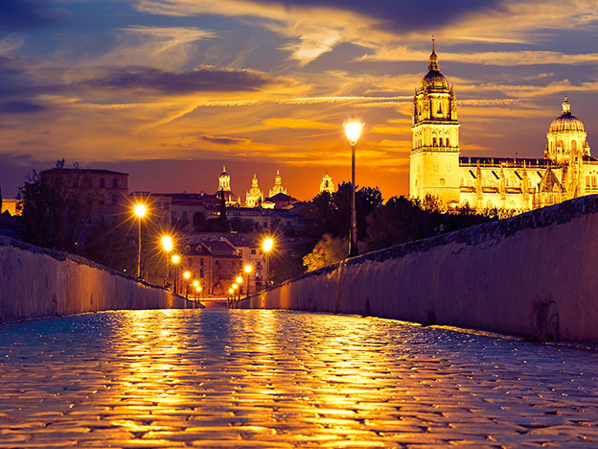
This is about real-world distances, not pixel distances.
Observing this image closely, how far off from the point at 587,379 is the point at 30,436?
13.5 ft

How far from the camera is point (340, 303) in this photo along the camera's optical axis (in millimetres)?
24250

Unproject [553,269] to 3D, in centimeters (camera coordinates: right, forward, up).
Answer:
(275, 1142, -48)

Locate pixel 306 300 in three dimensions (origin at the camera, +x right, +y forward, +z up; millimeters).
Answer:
(209, 30566, -2195)

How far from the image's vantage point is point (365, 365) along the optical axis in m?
8.72

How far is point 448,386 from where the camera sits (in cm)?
703

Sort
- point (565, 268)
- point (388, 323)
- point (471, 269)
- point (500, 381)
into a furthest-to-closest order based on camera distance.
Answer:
1. point (388, 323)
2. point (471, 269)
3. point (565, 268)
4. point (500, 381)

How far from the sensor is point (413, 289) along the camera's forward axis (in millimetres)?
17384

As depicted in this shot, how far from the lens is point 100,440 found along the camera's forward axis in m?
4.76

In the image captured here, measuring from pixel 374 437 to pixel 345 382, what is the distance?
241 centimetres

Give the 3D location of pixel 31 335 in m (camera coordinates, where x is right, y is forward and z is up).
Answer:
(-3.20, 12.76, -1.32)

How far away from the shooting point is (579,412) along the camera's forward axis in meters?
5.72

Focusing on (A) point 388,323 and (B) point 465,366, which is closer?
(B) point 465,366

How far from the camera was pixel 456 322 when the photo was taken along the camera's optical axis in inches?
584

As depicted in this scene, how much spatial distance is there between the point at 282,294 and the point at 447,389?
31839 millimetres

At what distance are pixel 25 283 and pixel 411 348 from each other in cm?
939

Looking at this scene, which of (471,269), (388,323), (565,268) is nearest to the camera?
(565,268)

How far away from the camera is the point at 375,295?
66.7ft

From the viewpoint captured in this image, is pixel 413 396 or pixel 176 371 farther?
pixel 176 371

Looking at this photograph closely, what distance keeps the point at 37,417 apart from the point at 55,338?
696 centimetres

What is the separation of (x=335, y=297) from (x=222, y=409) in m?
19.1

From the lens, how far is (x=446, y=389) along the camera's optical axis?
22.5ft

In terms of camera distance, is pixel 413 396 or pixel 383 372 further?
pixel 383 372
